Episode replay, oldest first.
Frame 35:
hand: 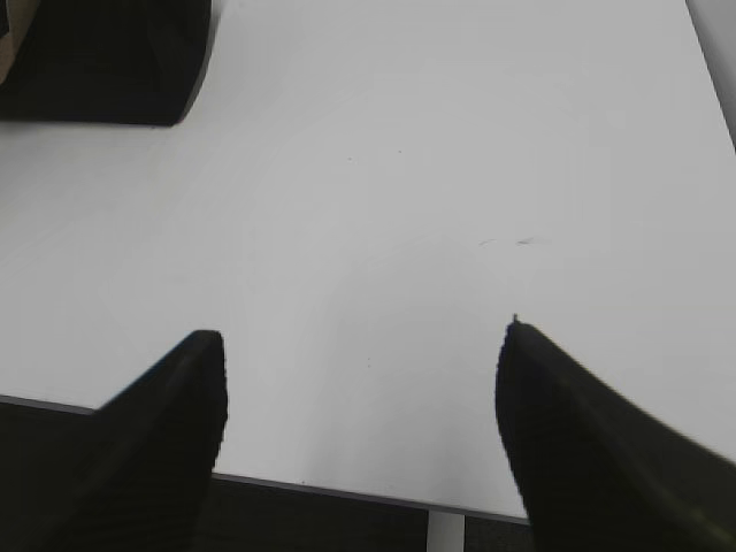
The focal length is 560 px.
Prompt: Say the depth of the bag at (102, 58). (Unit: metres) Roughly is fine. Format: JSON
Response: {"value_m": 0.41}

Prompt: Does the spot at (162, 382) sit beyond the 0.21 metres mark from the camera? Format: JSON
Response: {"value": false}

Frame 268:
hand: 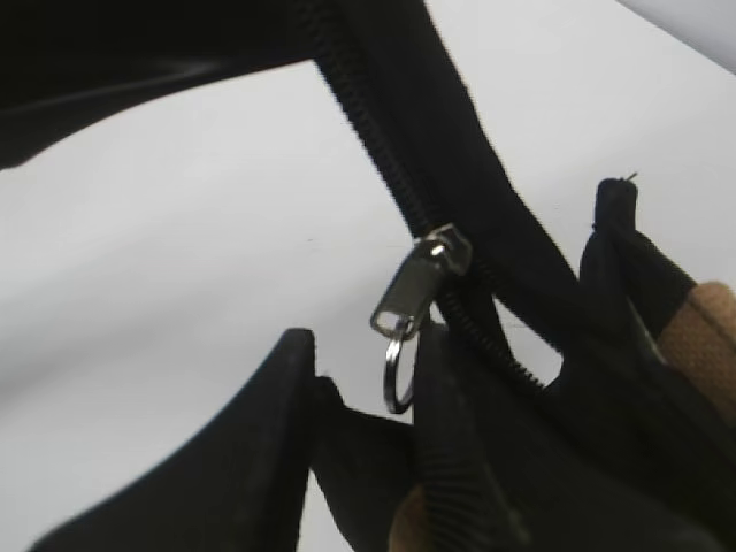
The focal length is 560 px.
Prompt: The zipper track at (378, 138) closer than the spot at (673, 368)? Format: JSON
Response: {"value": true}

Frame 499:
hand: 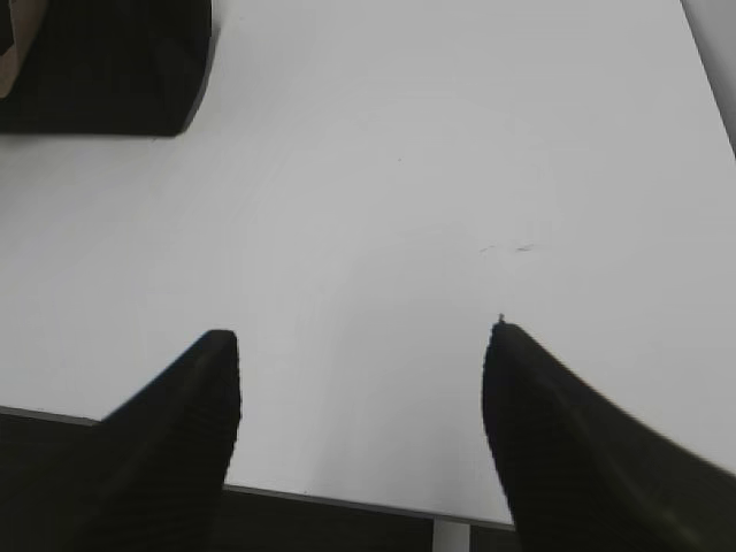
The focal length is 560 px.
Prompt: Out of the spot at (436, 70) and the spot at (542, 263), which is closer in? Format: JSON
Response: {"value": "spot at (542, 263)"}

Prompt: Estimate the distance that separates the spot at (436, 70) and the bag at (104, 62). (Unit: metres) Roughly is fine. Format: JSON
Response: {"value_m": 0.26}

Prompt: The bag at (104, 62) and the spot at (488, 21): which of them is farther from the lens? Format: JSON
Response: {"value": "spot at (488, 21)"}

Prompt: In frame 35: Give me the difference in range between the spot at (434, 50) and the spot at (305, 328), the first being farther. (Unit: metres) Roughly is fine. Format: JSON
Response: {"value_m": 0.15}

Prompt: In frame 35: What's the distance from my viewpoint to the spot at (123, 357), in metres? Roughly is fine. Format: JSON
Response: {"value_m": 0.34}

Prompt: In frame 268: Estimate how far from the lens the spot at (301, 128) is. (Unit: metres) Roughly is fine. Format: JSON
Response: {"value_m": 0.47}

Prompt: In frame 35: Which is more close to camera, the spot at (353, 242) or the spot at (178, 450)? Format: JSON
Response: {"value": "spot at (178, 450)"}

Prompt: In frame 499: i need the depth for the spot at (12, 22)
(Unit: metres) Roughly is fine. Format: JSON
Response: {"value_m": 0.38}

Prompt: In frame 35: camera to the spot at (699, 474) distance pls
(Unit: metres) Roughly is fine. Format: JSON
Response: {"value_m": 0.07}

